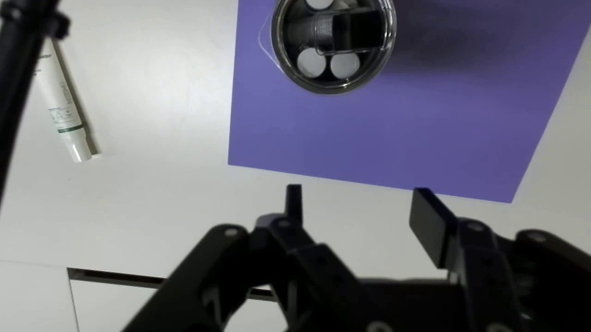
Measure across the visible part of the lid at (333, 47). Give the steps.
Physical size ≈ 8.4 cm
Endpoints: (273, 47), (393, 47)
Apparent size = 393 − 273 = 120 px
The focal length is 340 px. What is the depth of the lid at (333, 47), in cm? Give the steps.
Distance = focal length × physical size ÷ apparent size = 340 × 8.4 ÷ 120 = 23.8 cm
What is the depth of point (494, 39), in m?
0.327
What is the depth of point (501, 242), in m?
0.123
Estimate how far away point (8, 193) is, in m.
0.400
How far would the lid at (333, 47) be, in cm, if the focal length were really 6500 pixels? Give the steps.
Distance = focal length × physical size ÷ apparent size = 6500 × 8.4 ÷ 120 = 455.0 cm
